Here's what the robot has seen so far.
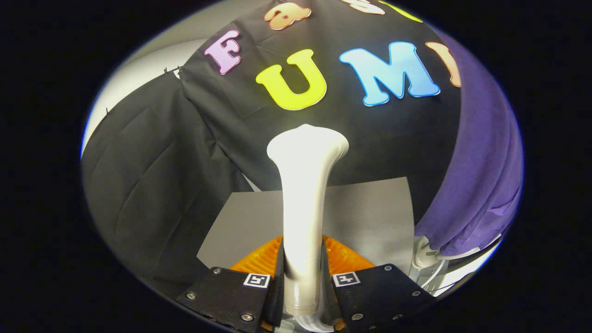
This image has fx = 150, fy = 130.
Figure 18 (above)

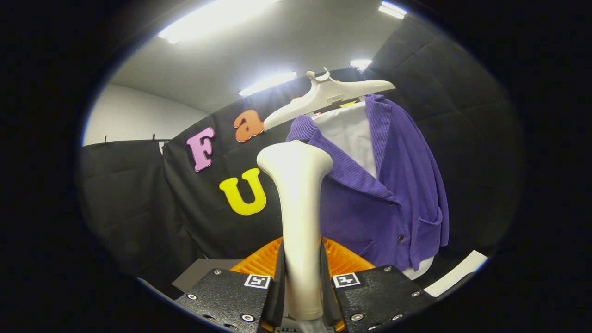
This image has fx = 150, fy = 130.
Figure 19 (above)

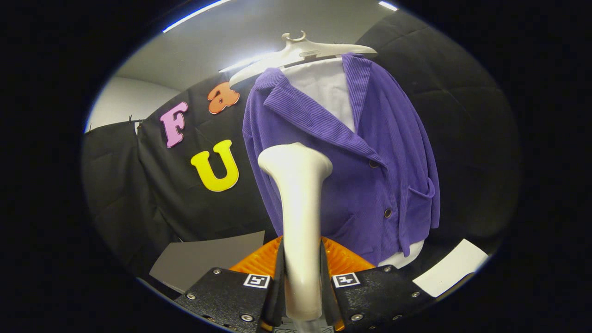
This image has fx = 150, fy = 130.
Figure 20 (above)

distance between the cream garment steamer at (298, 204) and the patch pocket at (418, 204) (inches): 11.7
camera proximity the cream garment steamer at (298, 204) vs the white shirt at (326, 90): cream garment steamer
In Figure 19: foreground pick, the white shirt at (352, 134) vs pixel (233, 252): white shirt at (352, 134)
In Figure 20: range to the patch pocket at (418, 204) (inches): 9.9
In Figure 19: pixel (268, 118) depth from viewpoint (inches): 14.3
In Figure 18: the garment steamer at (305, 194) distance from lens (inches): 4.7
